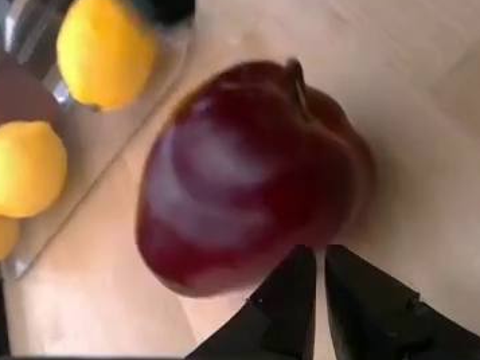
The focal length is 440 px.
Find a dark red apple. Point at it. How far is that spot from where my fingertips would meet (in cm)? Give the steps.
Where the fingertips would meet: at (327, 266), depth ≈ 11.0 cm
Dark red apple: at (261, 171), depth ≈ 11.5 cm
Ahead = object depth − fingertip depth = 11.5 − 11.0 = 0.5 cm
Right of the fingertips ≈ -1.7 cm
Down from the fingertips ≈ -2.4 cm
Distance = √(ahead² + right² + down²) = √(0.5² + (-1.7)² + (-2.4)²) = 3.0 cm
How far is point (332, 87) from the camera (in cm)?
18.2
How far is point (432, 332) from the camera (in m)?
0.06
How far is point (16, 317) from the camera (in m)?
0.30
